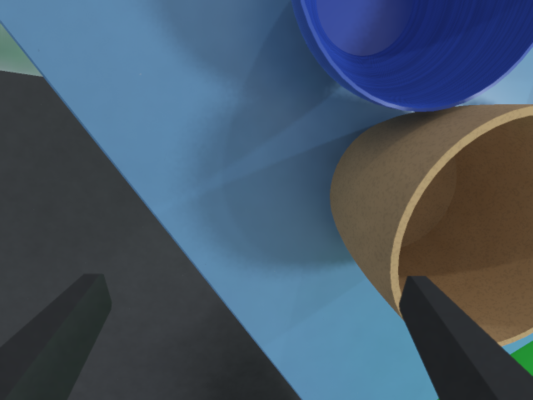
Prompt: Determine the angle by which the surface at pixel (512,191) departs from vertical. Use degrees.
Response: 5

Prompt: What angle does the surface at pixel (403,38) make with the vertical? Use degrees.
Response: 41

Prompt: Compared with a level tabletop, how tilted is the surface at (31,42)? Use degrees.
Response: 0

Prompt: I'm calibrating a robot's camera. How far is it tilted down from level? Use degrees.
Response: 70

